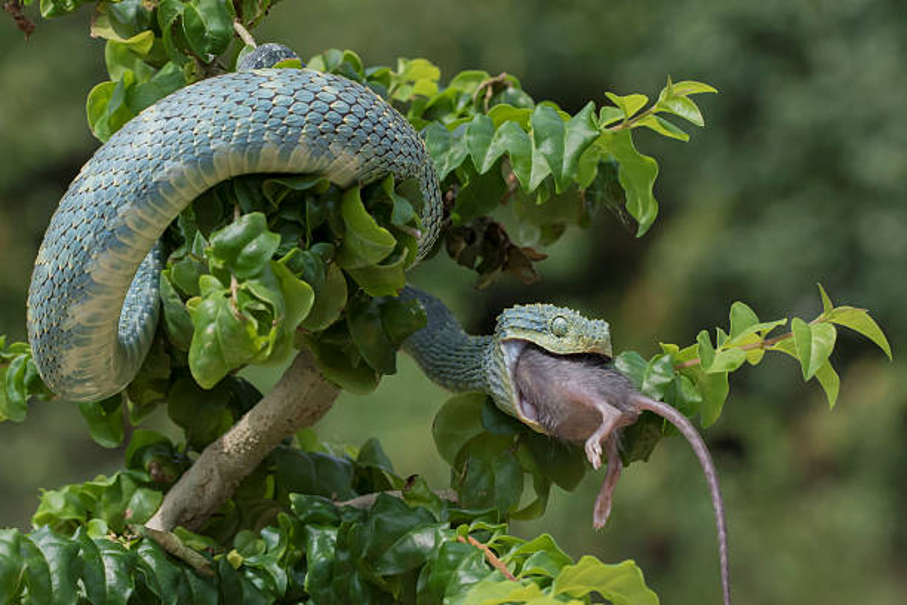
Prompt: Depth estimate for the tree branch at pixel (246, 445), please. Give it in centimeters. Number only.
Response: 58.6

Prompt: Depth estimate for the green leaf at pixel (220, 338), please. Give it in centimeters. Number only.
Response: 46.9

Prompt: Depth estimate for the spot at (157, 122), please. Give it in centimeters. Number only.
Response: 50.0

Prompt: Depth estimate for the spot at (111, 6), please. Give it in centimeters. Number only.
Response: 58.3

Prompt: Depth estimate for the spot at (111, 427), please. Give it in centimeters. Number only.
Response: 61.0

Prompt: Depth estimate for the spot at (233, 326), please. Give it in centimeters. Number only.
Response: 46.7

